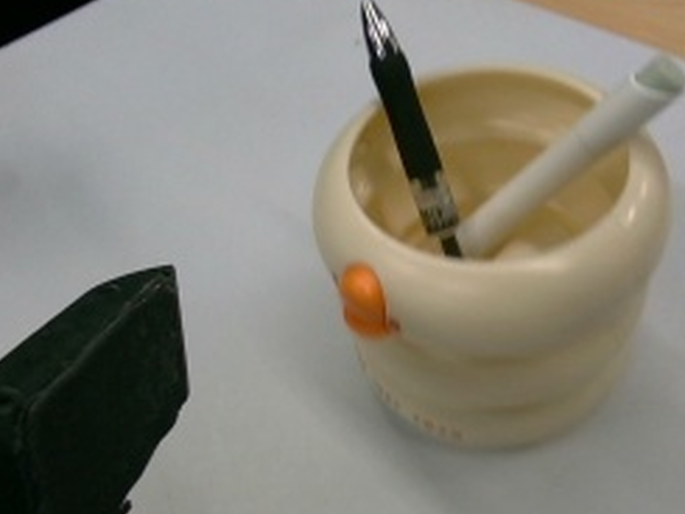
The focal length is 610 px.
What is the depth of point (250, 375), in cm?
24.9
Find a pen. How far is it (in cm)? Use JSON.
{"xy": [630, 104], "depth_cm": 15.2}
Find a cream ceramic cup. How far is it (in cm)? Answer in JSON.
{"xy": [490, 336], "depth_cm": 14.9}
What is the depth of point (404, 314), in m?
0.153
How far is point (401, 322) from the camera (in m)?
0.155
